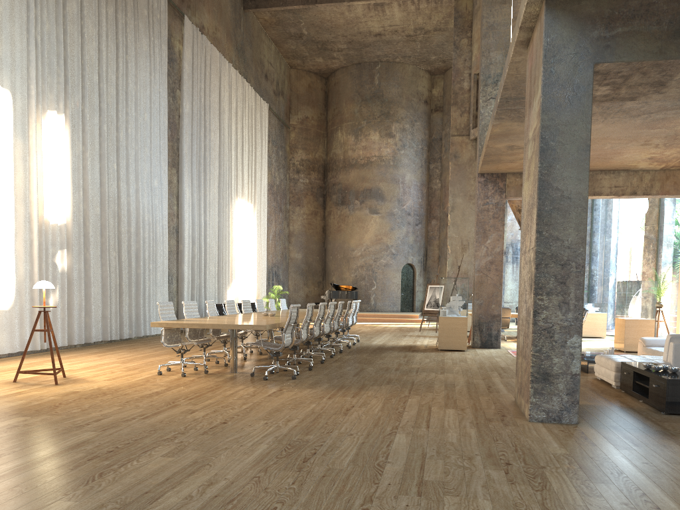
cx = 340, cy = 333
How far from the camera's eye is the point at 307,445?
4516 mm

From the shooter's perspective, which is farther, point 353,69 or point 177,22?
point 353,69

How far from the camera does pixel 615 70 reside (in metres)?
5.36

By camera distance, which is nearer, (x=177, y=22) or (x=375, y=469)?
(x=375, y=469)

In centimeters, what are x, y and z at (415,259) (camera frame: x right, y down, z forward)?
(353, -347, 2735)

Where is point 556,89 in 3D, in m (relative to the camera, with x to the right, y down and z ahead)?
(1.96, -2.21, 5.27)

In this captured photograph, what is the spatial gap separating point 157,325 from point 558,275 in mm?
5032

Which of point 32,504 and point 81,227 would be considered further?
point 81,227

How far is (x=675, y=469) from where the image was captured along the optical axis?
405 centimetres

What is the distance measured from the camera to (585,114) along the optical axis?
524 centimetres

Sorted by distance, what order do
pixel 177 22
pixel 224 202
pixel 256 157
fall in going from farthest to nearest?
pixel 256 157, pixel 224 202, pixel 177 22

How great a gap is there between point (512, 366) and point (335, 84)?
2164 cm

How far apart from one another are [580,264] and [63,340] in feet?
31.2

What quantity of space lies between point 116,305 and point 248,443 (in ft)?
31.2

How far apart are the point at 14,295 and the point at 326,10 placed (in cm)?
1697

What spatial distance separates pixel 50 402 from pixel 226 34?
16.9m

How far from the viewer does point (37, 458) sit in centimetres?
407

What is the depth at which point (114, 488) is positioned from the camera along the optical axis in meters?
3.48

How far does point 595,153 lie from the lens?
10.8 m

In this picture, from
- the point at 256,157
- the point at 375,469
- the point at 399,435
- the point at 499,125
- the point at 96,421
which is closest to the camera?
the point at 375,469

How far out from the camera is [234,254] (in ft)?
65.8

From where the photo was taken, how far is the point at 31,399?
6.24m

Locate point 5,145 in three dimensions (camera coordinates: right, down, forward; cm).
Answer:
(-549, -310, 959)
